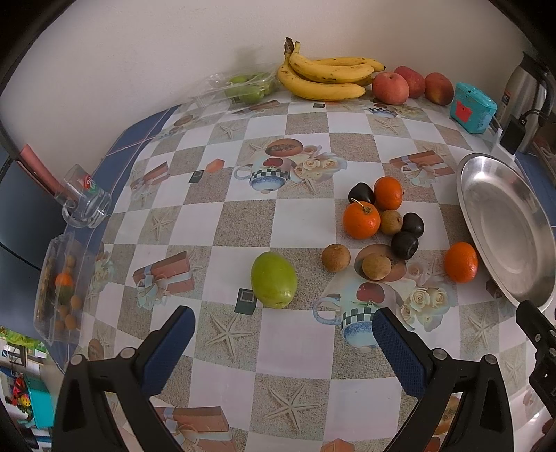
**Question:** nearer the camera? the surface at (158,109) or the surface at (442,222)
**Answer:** surface at (442,222)

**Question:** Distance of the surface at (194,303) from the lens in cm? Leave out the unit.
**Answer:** 20.3

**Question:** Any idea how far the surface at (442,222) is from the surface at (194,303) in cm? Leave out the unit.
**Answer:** 28.7

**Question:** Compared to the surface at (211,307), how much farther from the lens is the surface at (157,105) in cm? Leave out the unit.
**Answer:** 25.8

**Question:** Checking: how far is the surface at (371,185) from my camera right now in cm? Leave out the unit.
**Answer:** 22.8

